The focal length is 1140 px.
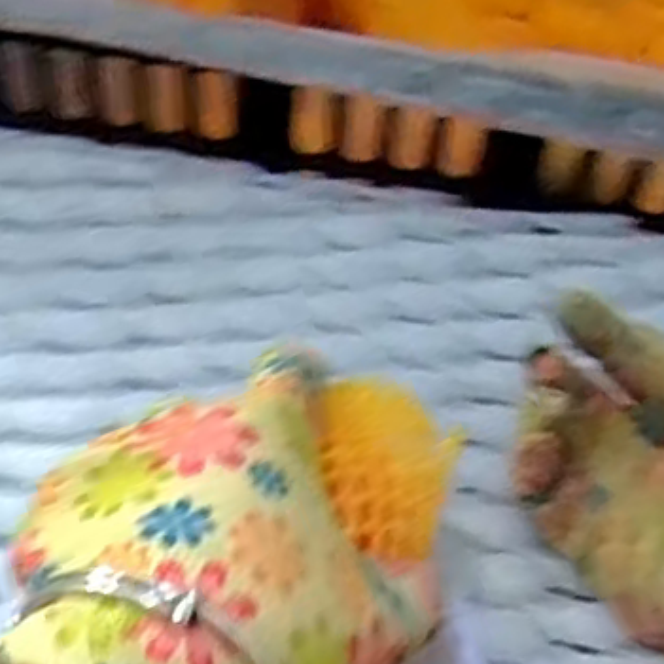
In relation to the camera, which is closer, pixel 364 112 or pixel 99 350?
pixel 99 350

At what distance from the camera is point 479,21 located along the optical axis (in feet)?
2.587

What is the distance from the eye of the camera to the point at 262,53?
0.555 meters

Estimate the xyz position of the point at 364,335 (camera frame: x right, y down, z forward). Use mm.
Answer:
(14, 2, 494)

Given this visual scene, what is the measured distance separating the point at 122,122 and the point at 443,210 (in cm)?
19.0

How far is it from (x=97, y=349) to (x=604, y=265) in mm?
228

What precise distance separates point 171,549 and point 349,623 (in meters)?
0.048

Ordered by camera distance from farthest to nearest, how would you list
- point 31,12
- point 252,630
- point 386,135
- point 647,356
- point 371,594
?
point 386,135 > point 31,12 > point 647,356 > point 371,594 > point 252,630

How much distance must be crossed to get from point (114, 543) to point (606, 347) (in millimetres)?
231

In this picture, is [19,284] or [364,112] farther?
[364,112]

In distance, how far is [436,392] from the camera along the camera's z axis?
0.478 m

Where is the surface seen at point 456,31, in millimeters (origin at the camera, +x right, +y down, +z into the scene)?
(85, -204, 777)

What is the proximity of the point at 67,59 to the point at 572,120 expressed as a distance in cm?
26.0

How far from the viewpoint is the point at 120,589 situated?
0.820 feet

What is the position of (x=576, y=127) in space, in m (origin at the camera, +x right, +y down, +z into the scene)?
(0.116, -0.097, 0.545)

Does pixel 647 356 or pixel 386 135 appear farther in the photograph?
pixel 386 135

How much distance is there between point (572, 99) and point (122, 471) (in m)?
0.332

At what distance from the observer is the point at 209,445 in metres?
0.290

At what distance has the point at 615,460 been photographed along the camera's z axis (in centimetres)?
44.2

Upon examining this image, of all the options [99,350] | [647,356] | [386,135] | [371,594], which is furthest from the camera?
[386,135]

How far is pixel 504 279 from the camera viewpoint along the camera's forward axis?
0.524m

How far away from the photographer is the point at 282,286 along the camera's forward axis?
1.660ft

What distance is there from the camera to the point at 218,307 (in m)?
0.497
